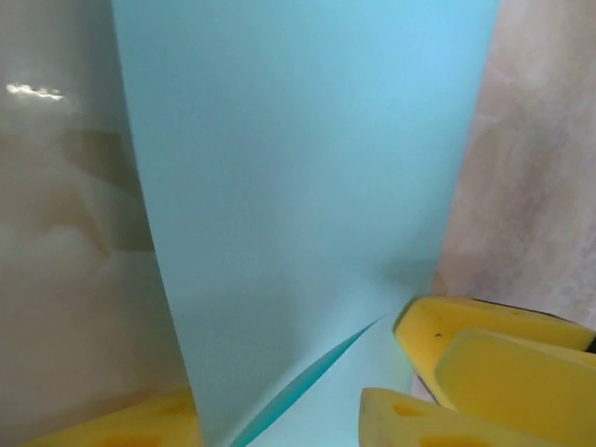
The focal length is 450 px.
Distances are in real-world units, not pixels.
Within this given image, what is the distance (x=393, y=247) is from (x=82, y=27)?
92mm

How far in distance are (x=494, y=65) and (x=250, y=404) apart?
118 millimetres

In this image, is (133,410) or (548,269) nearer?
(133,410)

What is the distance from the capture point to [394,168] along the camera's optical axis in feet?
0.382

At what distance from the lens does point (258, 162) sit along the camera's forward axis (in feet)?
0.289

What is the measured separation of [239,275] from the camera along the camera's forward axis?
0.092m

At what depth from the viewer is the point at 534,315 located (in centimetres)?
13.6

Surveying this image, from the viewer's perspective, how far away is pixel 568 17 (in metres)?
0.156

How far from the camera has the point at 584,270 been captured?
0.887ft

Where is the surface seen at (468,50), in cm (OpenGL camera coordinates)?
(4.6, 4.7, -12.3)

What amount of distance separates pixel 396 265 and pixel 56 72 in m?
0.098

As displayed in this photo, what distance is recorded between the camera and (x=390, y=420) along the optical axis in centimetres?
7.2

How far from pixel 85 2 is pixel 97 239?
35 millimetres

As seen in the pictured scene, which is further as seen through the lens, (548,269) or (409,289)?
(548,269)

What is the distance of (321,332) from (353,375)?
0.026 metres

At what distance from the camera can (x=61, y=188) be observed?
0.067m

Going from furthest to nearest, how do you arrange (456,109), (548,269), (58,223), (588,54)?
1. (548,269)
2. (588,54)
3. (456,109)
4. (58,223)

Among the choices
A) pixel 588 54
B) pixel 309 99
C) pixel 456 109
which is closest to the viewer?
pixel 309 99

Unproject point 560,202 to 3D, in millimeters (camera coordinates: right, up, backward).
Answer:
(122, 10, -207)

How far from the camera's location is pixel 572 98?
180 mm

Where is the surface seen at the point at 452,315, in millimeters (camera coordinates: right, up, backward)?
(45, -27, -128)

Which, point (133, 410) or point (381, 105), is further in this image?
point (381, 105)

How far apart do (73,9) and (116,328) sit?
0.052m
